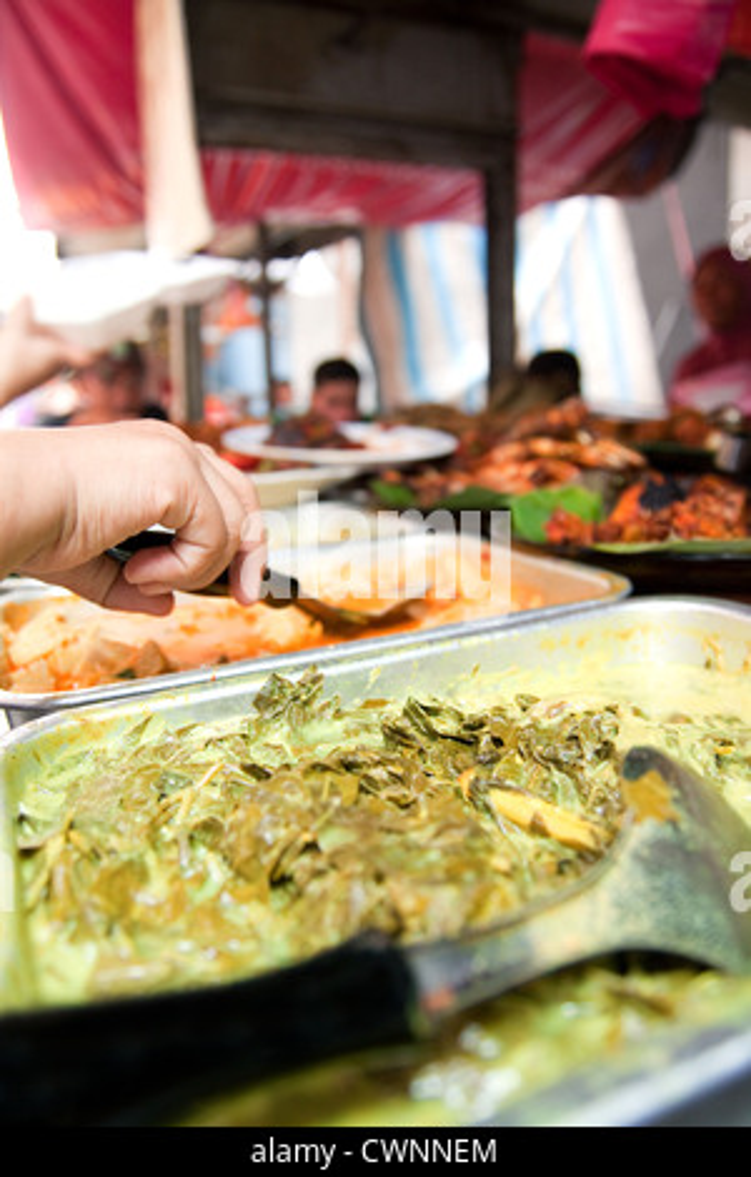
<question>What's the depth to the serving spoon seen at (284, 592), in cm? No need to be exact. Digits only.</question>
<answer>63</answer>
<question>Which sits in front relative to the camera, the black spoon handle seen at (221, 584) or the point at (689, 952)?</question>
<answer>point at (689, 952)</answer>
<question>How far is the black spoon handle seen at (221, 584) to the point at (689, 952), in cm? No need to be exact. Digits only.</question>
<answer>30</answer>
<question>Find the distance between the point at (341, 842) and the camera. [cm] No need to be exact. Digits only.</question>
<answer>47</answer>
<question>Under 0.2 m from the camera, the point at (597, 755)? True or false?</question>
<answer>false</answer>
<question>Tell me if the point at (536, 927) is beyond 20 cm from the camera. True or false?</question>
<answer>true</answer>
